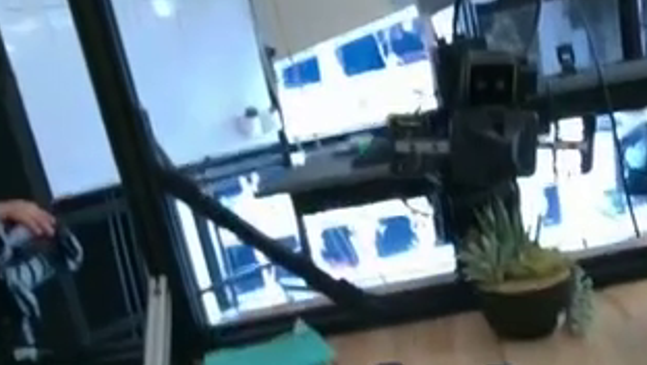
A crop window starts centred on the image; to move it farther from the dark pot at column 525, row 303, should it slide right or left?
left
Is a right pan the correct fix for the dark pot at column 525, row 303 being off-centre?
yes
